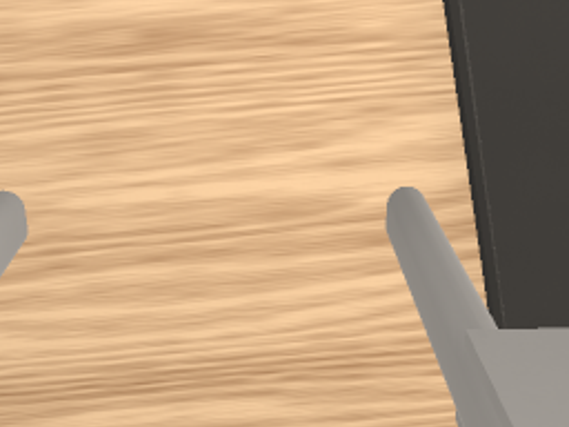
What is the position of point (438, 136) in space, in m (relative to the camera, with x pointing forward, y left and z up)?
(0.151, -0.034, 0.017)

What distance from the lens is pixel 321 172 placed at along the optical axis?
0.504ft

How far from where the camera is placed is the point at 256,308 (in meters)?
0.169

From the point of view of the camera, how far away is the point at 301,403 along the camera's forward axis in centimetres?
18.2

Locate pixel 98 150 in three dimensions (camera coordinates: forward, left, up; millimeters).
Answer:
(148, 41, 14)

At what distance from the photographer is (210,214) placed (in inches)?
6.17

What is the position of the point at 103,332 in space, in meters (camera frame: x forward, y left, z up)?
(0.169, 0.044, -0.029)

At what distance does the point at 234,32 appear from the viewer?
0.139 m

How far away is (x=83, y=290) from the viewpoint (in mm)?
164

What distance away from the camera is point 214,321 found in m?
0.170

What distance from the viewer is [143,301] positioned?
0.166 metres

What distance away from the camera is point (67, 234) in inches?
6.18
